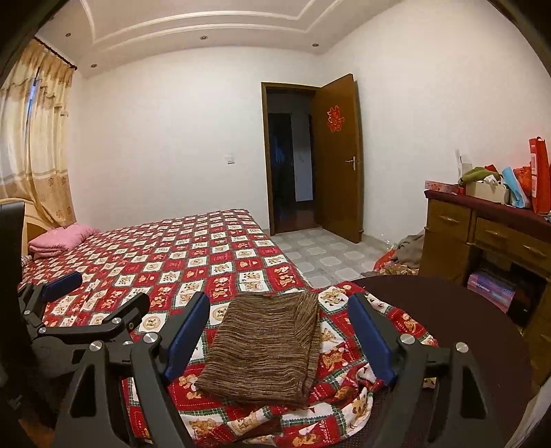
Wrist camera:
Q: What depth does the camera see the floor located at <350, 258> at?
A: 2.08 m.
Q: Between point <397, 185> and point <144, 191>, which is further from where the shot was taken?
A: Point <144, 191>.
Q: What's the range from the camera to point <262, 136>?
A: 2.49 m.
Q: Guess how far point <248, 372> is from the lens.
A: 0.31 m.
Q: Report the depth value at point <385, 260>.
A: 1.65 m.
